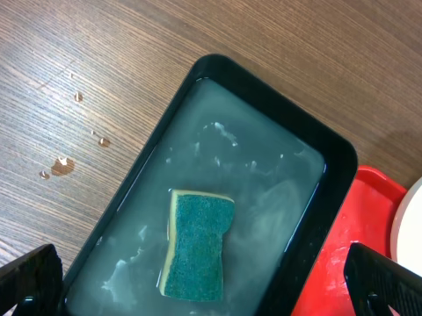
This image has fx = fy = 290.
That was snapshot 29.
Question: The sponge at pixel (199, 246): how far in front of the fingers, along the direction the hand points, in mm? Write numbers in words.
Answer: One hundred eighteen millimetres

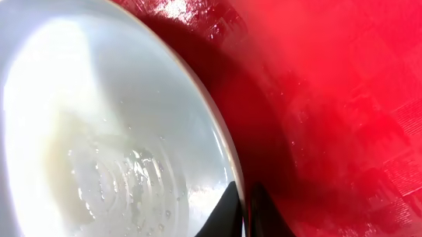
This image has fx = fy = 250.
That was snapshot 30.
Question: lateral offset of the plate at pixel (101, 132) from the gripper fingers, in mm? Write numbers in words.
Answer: Left seventy millimetres

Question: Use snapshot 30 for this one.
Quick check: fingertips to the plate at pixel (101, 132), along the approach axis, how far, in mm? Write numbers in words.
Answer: Thirty-two millimetres

